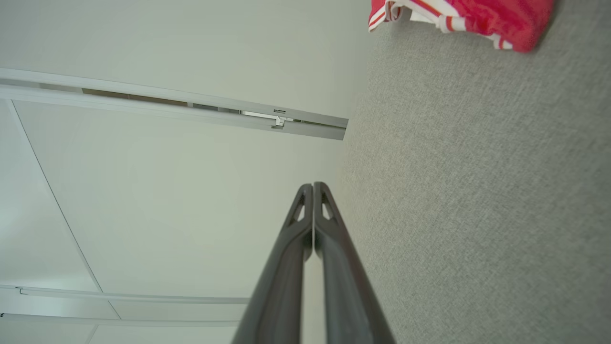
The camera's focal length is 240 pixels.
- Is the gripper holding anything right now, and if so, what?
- No, it's holding nothing
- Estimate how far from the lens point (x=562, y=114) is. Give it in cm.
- 11 cm
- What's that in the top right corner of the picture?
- A red and white piece of cloth
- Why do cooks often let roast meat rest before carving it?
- Resting helps the meat hold on to its juices when it's cut.
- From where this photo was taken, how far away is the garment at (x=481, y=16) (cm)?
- 14 cm
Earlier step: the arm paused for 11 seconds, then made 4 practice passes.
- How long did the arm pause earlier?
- 11 seconds
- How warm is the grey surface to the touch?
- Can't tell from a photo
